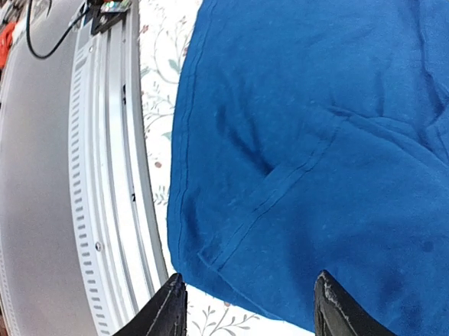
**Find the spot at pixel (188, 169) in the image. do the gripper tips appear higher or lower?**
lower

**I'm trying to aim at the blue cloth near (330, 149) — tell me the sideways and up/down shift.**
right 2.2 inches / up 0.6 inches

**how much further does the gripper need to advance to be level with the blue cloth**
3.7 inches

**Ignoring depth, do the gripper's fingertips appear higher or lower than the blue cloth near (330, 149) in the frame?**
lower

